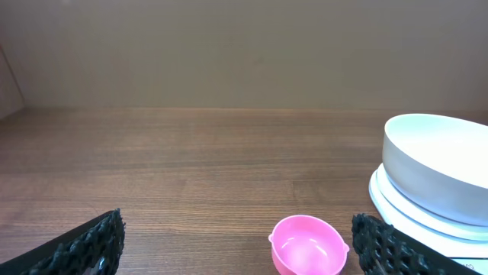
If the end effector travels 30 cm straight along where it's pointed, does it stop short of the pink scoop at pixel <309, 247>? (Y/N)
N.

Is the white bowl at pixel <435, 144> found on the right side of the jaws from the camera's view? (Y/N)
Y.

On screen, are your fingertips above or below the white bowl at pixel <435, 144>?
The fingertips appear below the white bowl at pixel <435, 144> in the image.

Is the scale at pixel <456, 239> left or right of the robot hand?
Should be right.

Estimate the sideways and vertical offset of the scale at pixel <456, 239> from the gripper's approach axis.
It's 22.8 cm right and 14.1 cm down.

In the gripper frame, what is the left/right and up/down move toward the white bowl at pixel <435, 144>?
Move 27.6 cm right and 9.2 cm down.

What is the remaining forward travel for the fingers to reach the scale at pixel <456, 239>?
11.9 cm forward.

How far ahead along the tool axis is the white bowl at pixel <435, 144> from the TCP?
24.4 cm.

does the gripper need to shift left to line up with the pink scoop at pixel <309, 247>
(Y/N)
N.

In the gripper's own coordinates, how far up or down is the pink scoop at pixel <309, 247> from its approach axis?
It's 15.3 cm down in the gripper's frame.

